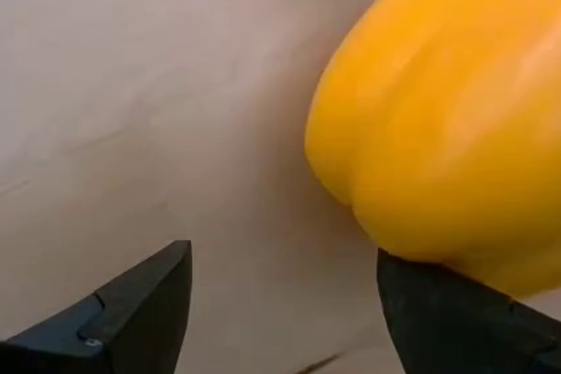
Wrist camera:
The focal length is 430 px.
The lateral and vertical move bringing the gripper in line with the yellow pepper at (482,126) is 1.4 in right and 1.5 in up.
